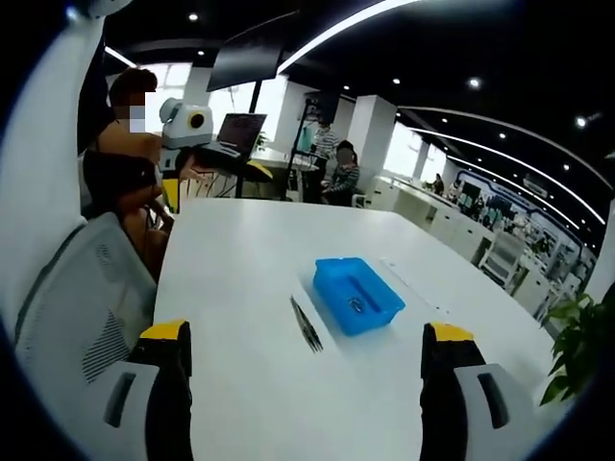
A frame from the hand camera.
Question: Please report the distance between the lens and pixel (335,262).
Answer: About 16.8 in.

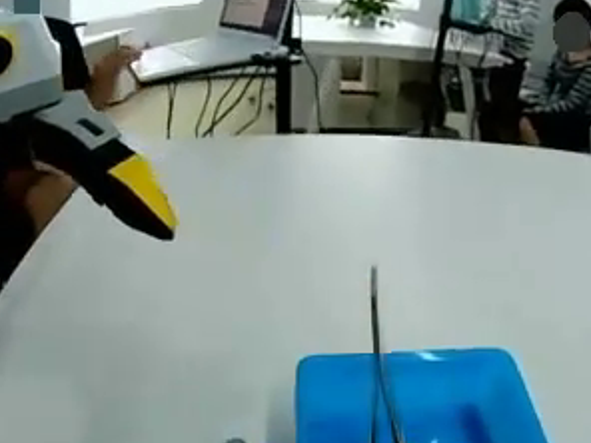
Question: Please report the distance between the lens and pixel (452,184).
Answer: About 20.2 in.

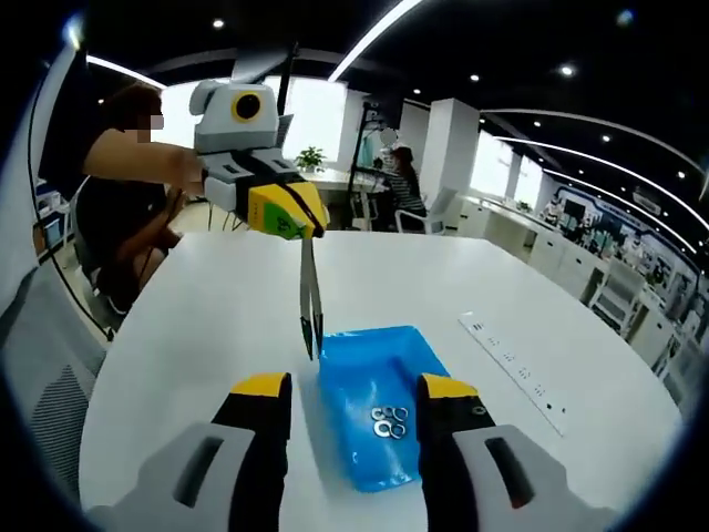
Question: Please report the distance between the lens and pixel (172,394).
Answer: About 6.7 in.

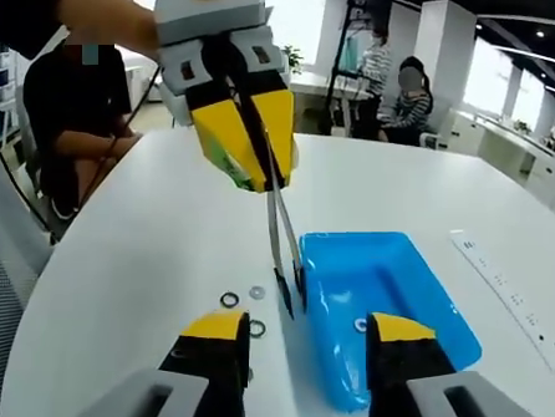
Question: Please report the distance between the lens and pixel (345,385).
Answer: About 5.4 in.

